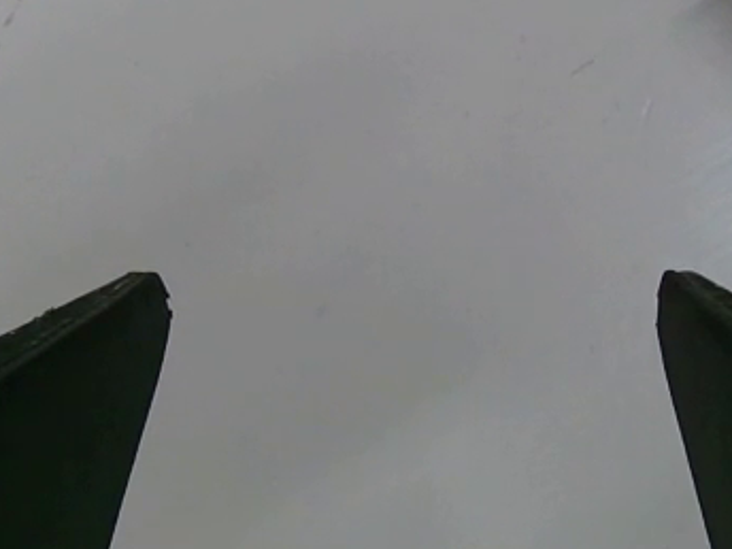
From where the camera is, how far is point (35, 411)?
0.11 meters

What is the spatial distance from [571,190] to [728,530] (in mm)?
227

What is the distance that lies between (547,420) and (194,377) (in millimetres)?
159

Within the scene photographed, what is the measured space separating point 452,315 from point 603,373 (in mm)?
64

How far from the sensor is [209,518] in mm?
371

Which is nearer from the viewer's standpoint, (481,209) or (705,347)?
(705,347)

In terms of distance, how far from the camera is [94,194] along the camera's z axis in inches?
16.67

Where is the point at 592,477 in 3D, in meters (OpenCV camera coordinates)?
(0.084, 0.075, 0.310)

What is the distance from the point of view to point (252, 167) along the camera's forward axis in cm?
38.9

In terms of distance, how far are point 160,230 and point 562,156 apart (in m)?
0.19

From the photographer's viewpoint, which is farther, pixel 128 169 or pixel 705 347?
pixel 128 169

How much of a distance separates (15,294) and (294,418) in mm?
169

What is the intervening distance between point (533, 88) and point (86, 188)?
9.00 inches

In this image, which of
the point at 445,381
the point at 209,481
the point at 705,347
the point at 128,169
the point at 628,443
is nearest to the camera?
the point at 705,347

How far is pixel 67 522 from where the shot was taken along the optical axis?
4.73 inches

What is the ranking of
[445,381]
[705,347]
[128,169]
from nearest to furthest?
[705,347], [445,381], [128,169]

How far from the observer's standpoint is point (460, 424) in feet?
1.09

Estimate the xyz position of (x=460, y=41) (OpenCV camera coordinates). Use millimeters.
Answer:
(42, -102, 357)

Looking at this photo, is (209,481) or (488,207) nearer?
(488,207)

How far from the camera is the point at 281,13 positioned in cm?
39.7

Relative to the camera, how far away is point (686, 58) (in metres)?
0.32

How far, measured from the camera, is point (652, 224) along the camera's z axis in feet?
1.03

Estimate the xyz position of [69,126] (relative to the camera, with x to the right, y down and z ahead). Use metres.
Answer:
(-0.152, -0.077, 0.437)
